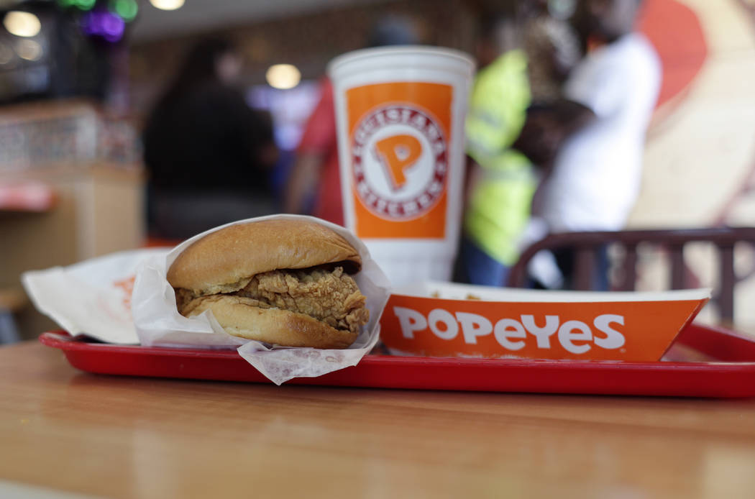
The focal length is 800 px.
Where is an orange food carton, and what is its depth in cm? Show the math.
Pixel: (536, 322)
Edge pixels: (380, 320), (688, 322)
Span in pixels = sqrt((688 - 380)**2 + (322 - 320)**2) = 308 px
Physical span ~ 17.2 cm
Distance from the camera = focal length * physical span / span in pixels = 800 * 17.2 / 308 = 44.7 cm
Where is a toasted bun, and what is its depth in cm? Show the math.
Pixel: (258, 254)
Edge pixels: (167, 271), (346, 241)
Span in pixels = sqrt((346 - 167)**2 + (271 - 241)**2) = 181 px
Physical span ~ 10.1 cm
Distance from the camera = focal length * physical span / span in pixels = 800 * 10.1 / 181 = 44.6 cm
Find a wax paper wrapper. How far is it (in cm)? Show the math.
Pixel: (257, 353)
Edge pixels: (132, 308), (379, 326)
Span in pixels = sqrt((379 - 132)**2 + (326 - 308)**2) = 248 px
Physical span ~ 13.9 cm
Distance from the camera = focal length * physical span / span in pixels = 800 * 13.9 / 248 = 44.8 cm
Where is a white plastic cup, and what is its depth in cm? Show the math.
Pixel: (403, 154)
Edge pixels: (395, 48), (411, 282)
Span in pixels = sqrt((411 - 395)**2 + (282 - 48)**2) = 235 px
Physical span ~ 16.5 cm
Distance from the camera = focal length * physical span / span in pixels = 800 * 16.5 / 235 = 56.2 cm
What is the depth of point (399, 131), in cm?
55.8
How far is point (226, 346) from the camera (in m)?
0.451
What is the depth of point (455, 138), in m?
0.579
